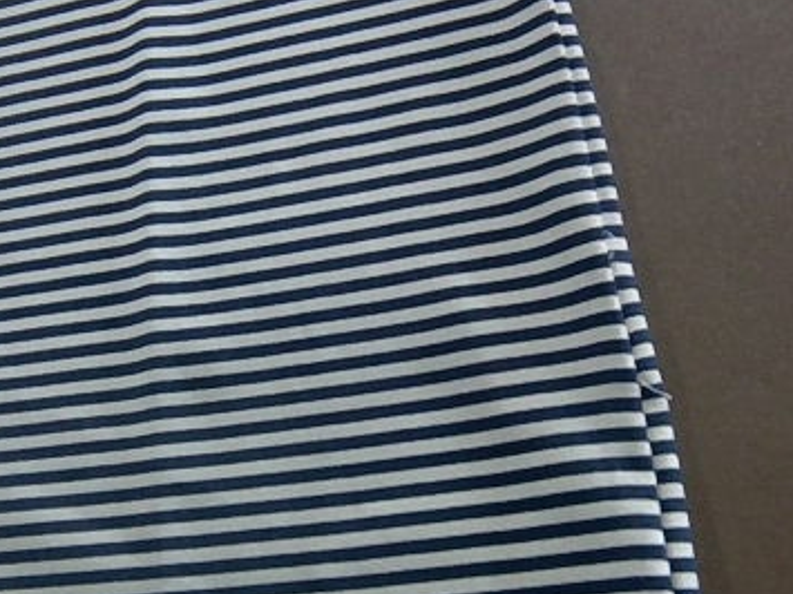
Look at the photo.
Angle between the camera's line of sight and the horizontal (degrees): 67
